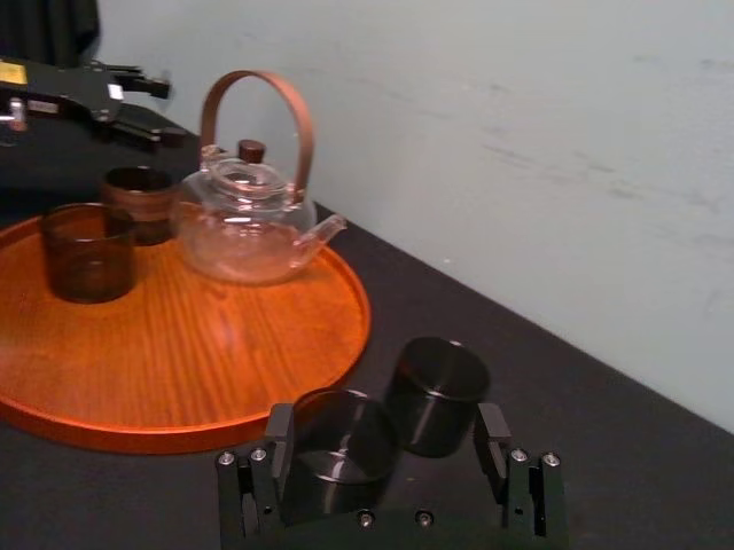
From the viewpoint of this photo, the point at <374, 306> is 46.4 centimeters away.
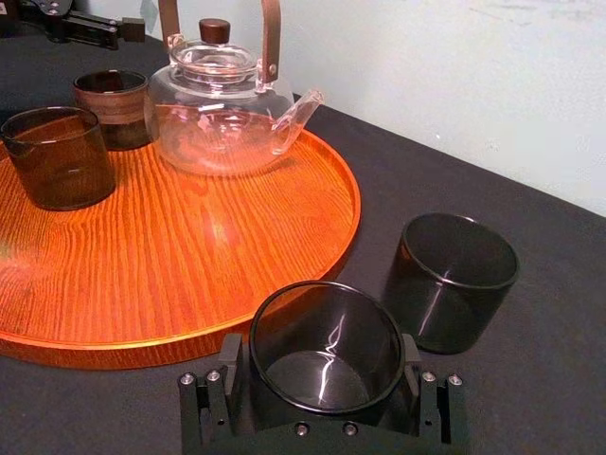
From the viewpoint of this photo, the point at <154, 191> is 32.2 centimeters away.
